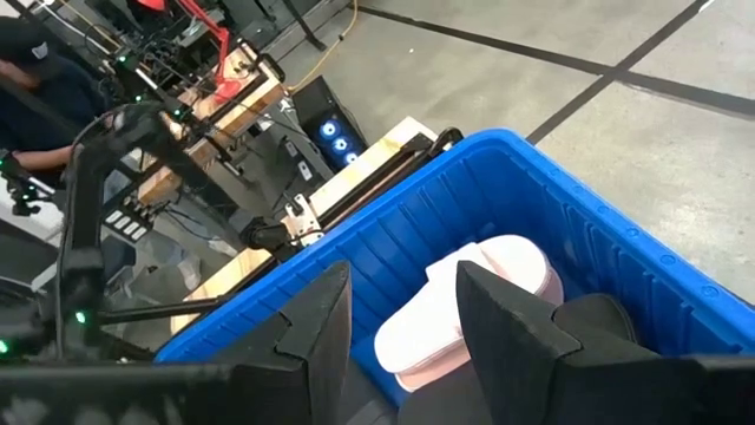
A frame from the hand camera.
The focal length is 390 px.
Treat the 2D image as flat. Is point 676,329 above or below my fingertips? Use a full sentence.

In the 2D image, point 676,329 is below the fingertips.

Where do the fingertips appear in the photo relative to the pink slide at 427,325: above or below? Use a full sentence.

The fingertips appear above the pink slide at 427,325 in the photo.

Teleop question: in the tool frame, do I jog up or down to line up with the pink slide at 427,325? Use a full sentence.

In gripper coordinates, pointing straight at the pink slide at 427,325 requires the gripper to move down.

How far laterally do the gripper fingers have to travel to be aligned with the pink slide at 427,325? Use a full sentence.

The left/right gap between the gripper fingers and the pink slide at 427,325 measures 5.6 centimetres to the right.

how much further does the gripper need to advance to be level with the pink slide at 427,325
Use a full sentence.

Moving straight along its axis, the tool tip reaches the level of the pink slide at 427,325 after 31.2 centimetres.

